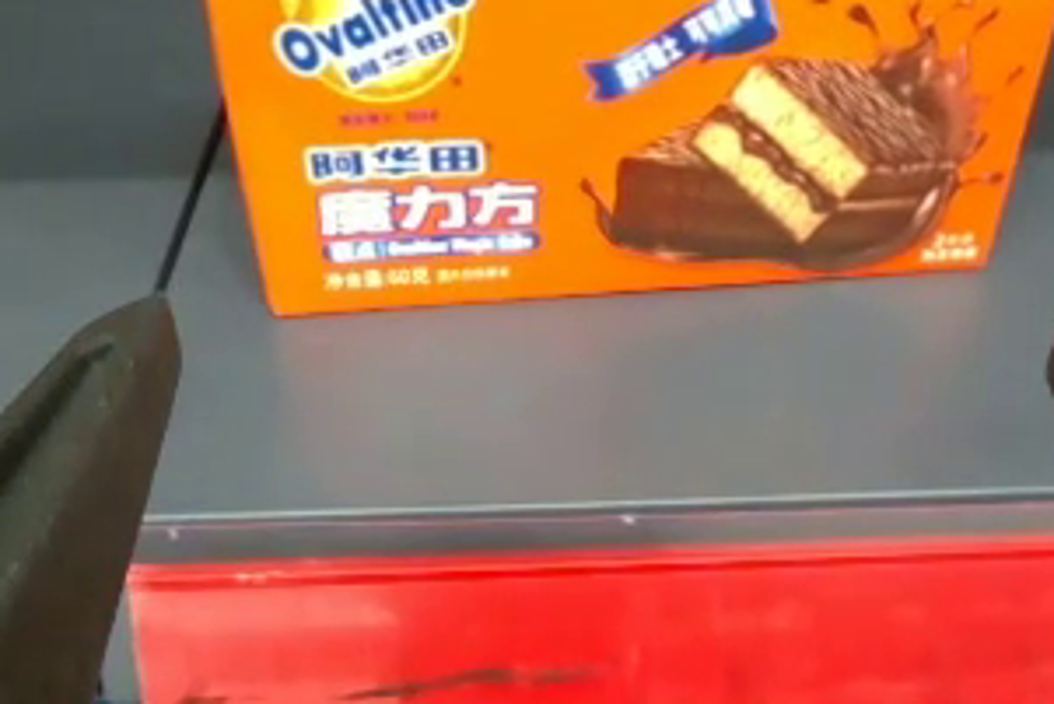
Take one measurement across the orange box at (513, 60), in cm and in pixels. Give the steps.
Actual size: about 17.5 cm
Edges: (217, 71), (1050, 41)
Size in the image = sqrt((1050 - 217)^2 + (71 - 41)^2) = 834 px
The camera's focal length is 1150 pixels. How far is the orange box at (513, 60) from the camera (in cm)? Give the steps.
Depth = focal length * actual size / size in the image = 1150 * 17.5 / 834 = 24.1 cm
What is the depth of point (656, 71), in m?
0.24
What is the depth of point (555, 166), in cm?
25.5
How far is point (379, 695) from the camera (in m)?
0.23
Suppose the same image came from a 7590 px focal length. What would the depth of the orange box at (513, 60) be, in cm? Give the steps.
Depth = focal length * actual size / size in the image = 7590 * 17.5 / 834 = 159.3 cm
